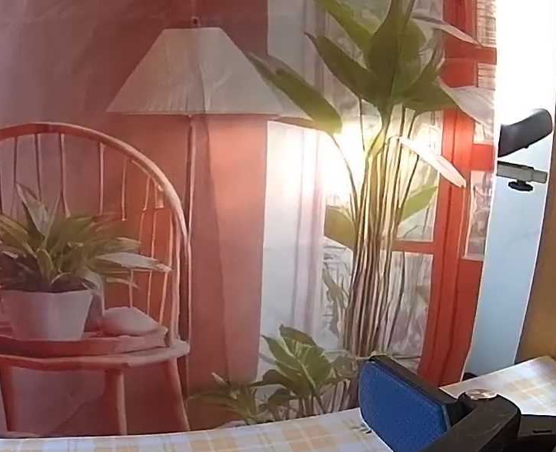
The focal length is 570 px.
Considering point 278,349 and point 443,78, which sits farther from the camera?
point 278,349

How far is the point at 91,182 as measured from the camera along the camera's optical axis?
775 millimetres

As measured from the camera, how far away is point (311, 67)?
2.620ft

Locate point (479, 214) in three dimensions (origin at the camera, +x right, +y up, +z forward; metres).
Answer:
(0.337, 0.019, 0.918)

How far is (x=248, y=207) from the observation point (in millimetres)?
839

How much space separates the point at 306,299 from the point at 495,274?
608 mm

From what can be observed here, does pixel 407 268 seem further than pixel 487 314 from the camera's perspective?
No

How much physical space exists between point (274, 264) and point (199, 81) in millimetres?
294

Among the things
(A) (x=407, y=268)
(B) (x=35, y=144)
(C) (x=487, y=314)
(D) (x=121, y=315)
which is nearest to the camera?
(B) (x=35, y=144)

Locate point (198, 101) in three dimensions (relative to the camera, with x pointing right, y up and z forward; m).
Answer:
(-0.107, 0.171, 0.777)

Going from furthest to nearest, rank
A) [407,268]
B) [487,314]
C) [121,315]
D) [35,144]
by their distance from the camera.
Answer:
[487,314], [407,268], [121,315], [35,144]

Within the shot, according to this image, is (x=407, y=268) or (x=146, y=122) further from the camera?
(x=407, y=268)

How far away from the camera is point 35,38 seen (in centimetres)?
70.2

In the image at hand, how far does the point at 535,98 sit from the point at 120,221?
79.4cm

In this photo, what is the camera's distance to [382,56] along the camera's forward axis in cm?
81.6

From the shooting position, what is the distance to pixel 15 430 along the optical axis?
2.818 ft

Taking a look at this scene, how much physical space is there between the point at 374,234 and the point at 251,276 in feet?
0.663

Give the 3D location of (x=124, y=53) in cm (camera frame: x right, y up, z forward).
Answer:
(-20.3, 23.5, 73.5)

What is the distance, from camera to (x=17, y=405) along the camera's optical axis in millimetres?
847

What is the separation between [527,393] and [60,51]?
0.779m

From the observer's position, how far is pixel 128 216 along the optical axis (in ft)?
2.632

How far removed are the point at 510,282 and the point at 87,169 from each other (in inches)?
38.51

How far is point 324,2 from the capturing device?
0.777 m
